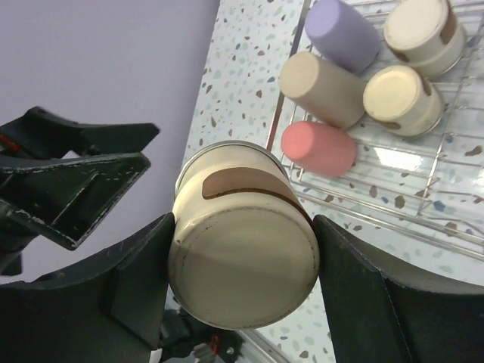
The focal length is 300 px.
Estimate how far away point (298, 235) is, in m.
0.114
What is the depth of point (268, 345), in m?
0.564
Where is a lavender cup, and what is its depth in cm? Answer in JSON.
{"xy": [345, 38], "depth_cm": 38.8}
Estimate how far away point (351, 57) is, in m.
0.417
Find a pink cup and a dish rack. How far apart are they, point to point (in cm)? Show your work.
Pink cup: pixel (320, 147), depth ≈ 39.1 cm
Dish rack: pixel (417, 188), depth ≈ 41.4 cm
Offset across the image ≈ 15.3 cm
Depth offset = 41.4 - 39.1 = 2.3 cm
Total distance = √(offset across the image² + depth offset²) = √(15.3² + 2.3²) = 15.5 cm
